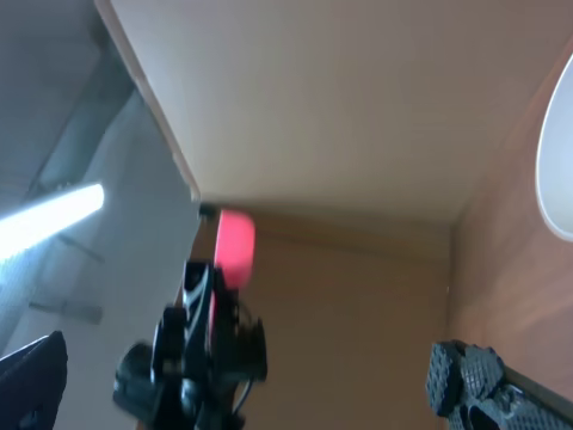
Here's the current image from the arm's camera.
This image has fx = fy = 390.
sensor-to-surface at 424,317 distance ... 1009mm
the surface at 448,35 z-depth ... 611mm
the surface at 180,84 camera distance ... 803mm
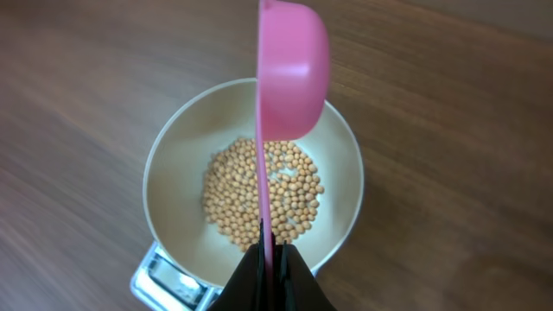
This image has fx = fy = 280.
sensor-to-surface at 237,135 distance ... 281mm
the surface at 511,66 z-depth ... 332mm
the surface at 104,82 camera distance ... 397mm
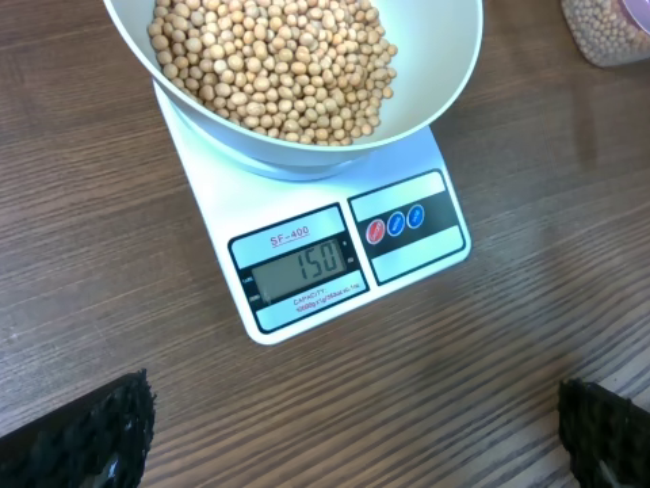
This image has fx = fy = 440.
sensor-to-surface at 452,293 distance ... 288mm
the surface at 81,91 z-depth ... 261mm
the surface at 447,42 camera distance ... 223mm
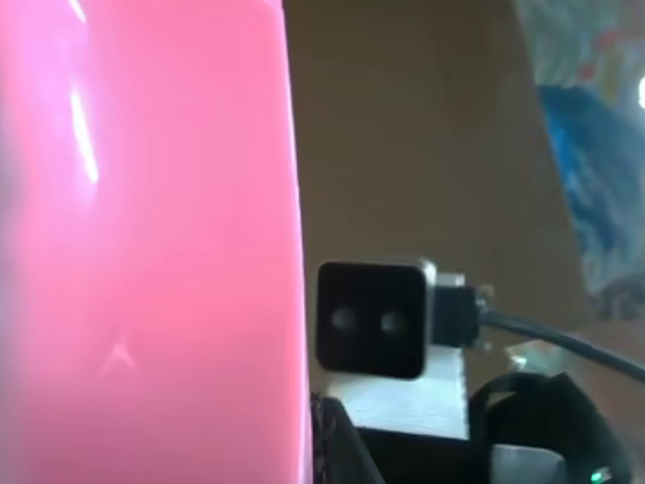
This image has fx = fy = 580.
sensor-to-surface at 580,15 distance ... 2512mm
the surface at 384,338 z-depth ... 201mm
the surface at 409,110 camera distance ... 923mm
